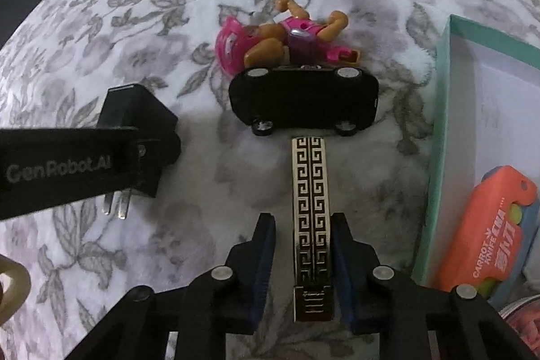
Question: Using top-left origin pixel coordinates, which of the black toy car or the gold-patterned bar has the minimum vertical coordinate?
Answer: The black toy car.

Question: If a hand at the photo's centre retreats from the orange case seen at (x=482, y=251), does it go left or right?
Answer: Left.

